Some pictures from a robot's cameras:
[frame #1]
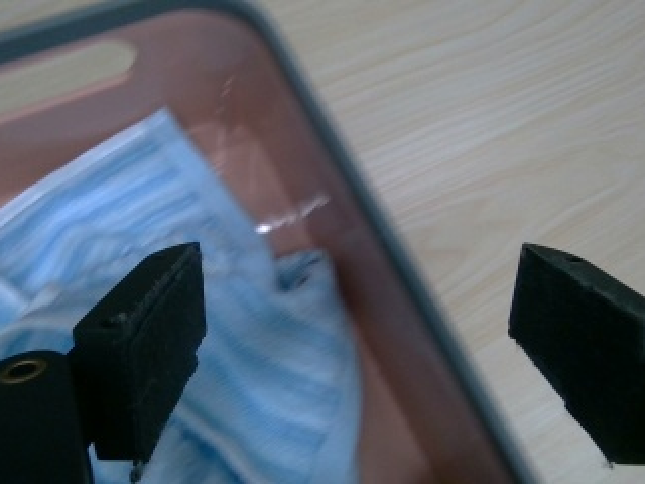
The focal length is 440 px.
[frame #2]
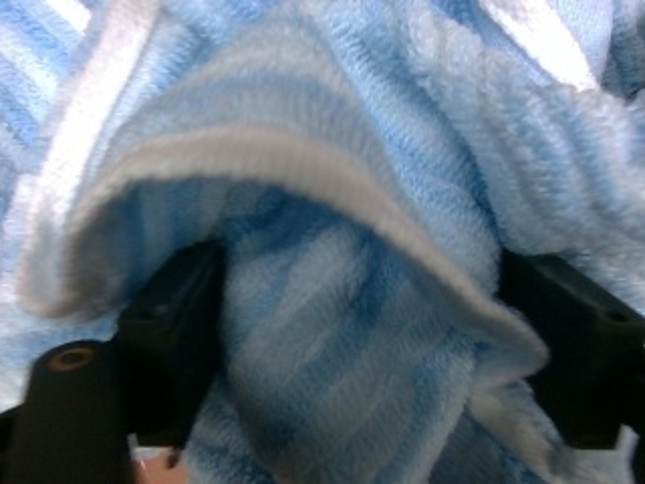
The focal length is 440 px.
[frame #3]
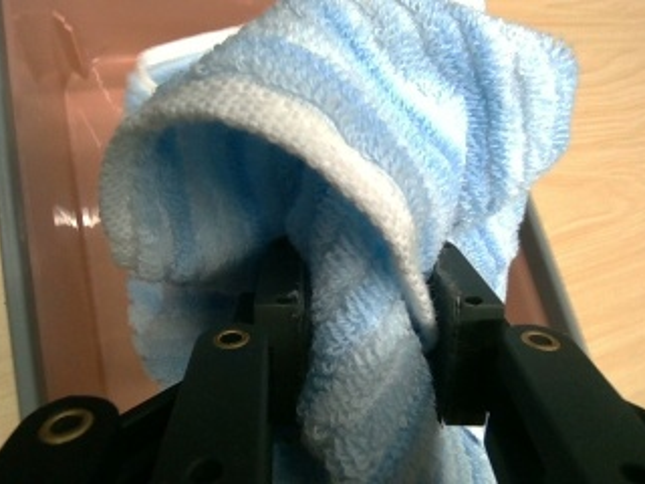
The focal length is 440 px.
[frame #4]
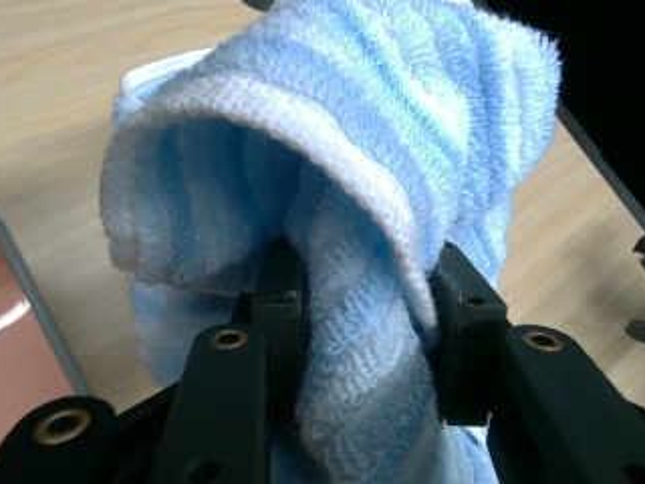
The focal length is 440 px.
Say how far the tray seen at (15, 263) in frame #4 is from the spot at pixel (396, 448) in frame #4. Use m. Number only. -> 0.212
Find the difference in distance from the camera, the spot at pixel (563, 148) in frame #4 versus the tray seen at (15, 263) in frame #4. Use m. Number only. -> 0.280
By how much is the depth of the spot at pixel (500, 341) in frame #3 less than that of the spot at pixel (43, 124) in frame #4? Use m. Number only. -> 0.225
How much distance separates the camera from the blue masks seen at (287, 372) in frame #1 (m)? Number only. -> 0.209
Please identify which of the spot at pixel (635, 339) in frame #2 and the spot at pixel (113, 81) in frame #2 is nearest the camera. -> spot at pixel (635, 339) in frame #2
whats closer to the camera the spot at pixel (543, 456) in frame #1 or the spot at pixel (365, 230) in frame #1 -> spot at pixel (365, 230) in frame #1
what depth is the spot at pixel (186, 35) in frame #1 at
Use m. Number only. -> 0.197
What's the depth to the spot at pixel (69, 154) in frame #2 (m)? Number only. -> 0.091
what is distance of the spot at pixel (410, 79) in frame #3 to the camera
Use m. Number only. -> 0.086
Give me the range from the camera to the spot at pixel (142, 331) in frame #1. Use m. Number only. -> 0.068
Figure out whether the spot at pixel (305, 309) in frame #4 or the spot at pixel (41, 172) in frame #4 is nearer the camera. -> spot at pixel (305, 309) in frame #4
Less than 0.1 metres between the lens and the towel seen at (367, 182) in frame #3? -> Yes
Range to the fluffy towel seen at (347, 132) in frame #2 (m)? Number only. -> 0.078
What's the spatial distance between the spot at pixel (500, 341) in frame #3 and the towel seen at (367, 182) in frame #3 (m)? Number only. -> 0.035
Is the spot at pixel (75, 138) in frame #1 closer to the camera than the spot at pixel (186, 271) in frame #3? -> No
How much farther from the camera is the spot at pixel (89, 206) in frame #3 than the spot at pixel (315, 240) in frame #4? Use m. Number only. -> 0.130
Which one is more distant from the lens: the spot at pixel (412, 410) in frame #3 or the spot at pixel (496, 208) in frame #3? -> spot at pixel (496, 208) in frame #3
